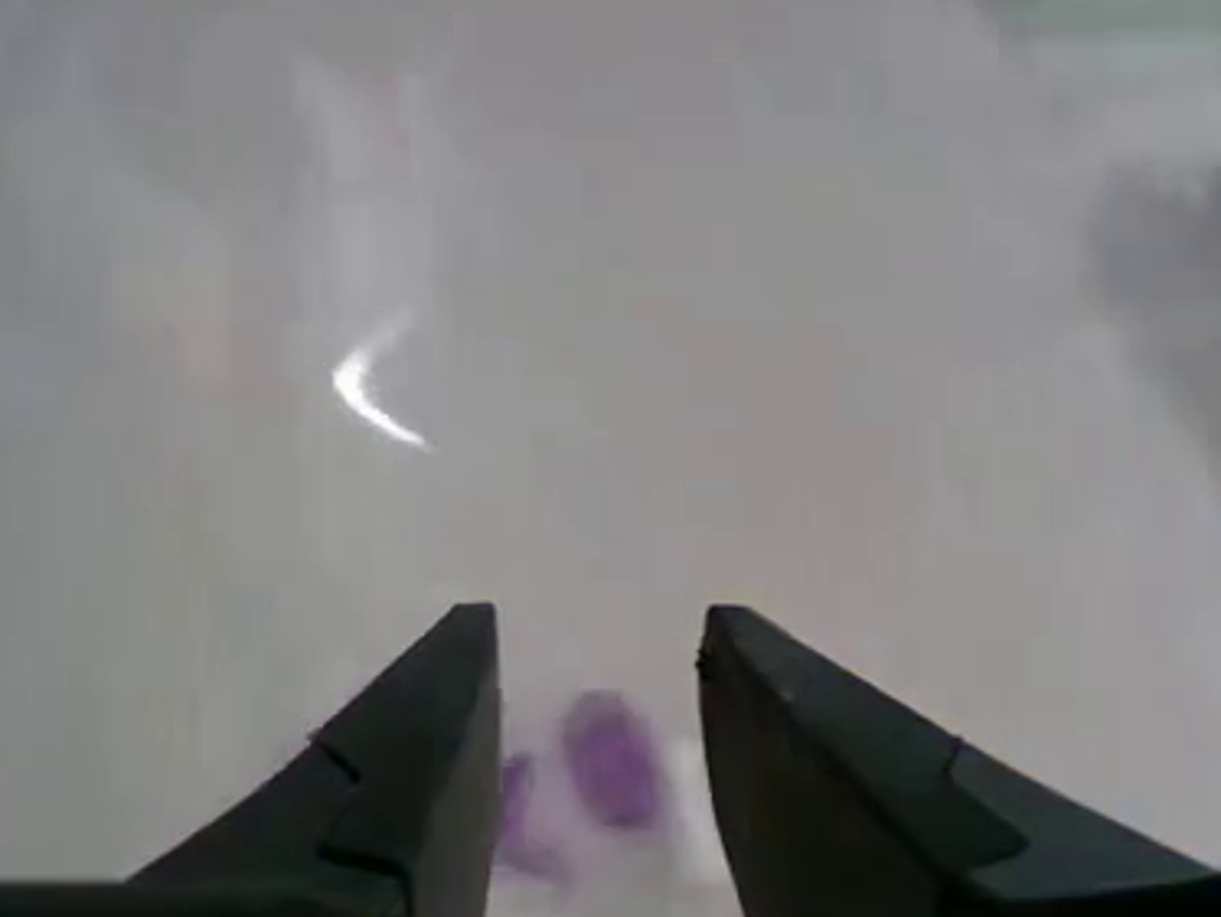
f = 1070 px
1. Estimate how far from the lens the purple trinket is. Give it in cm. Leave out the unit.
19
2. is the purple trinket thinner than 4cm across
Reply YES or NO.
YES
